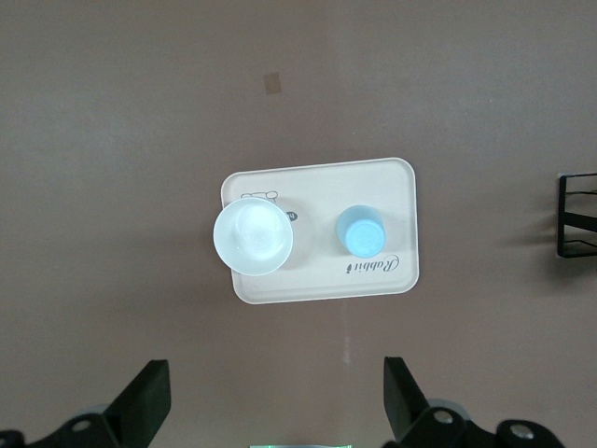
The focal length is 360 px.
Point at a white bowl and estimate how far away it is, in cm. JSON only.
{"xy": [252, 229], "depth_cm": 57.6}
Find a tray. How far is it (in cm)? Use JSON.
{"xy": [313, 193], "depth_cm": 57.8}
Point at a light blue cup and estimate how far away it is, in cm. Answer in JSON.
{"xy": [359, 226], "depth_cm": 49.5}
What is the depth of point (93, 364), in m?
0.654
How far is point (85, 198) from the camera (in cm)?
59.7
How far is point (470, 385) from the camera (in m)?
0.627
